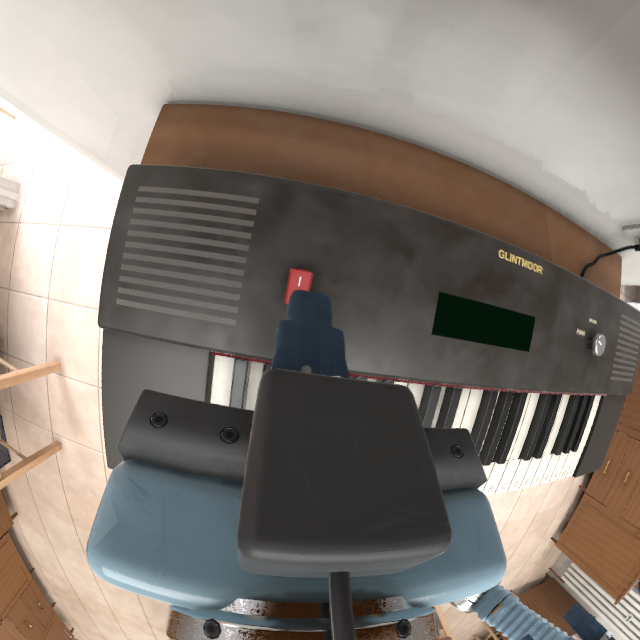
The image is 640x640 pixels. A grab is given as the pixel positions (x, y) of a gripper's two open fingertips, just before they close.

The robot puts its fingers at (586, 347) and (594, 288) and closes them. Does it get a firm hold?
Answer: No

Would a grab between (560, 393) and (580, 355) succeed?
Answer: No

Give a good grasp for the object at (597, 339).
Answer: [[587, 364], [593, 323]]

